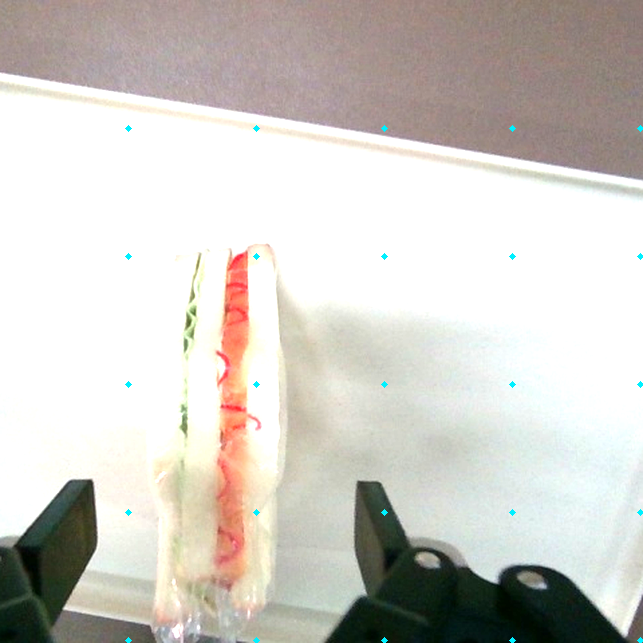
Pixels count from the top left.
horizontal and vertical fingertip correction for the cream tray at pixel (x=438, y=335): right 0.095 m / up 0.034 m
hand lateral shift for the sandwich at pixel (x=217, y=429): left 0.006 m
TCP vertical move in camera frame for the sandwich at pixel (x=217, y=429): up
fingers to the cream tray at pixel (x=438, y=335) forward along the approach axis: 0.091 m
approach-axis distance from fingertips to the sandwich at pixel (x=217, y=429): 0.025 m
